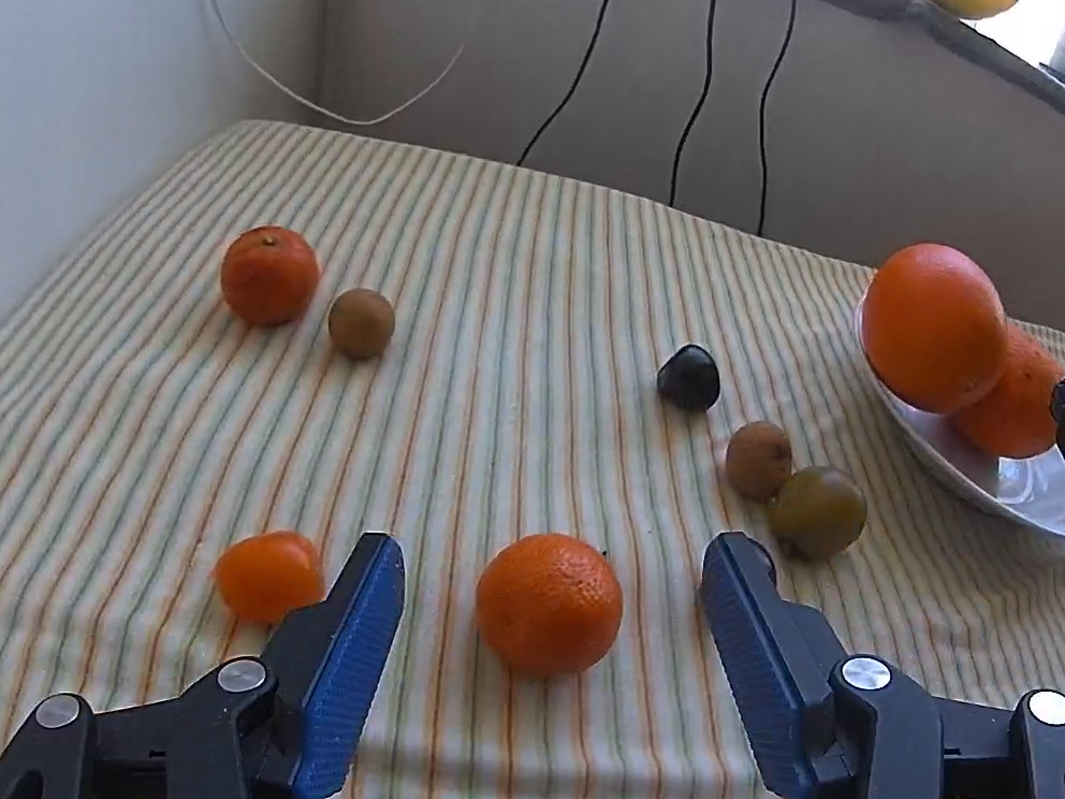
| est. distance the tangerine at column 550, row 605 to the striped table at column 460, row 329 | 14.0 centimetres |
| required jaw opening for the tangerine | 3.7 centimetres |
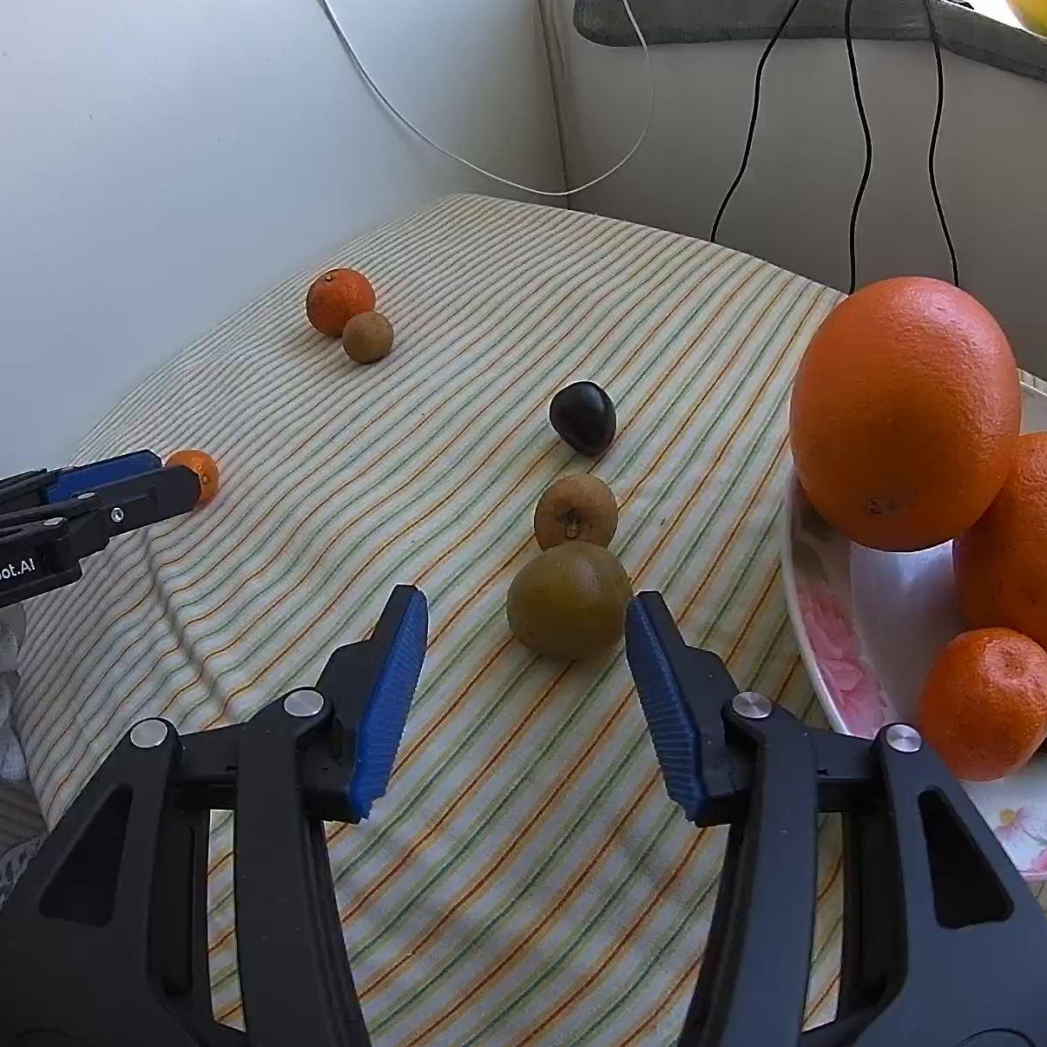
| est. distance the greenish-brown round fruit at column 569, row 601 to the dark plum at column 583, row 416 | 7.4 centimetres |
| required jaw opening for the dark plum | 2.6 centimetres |
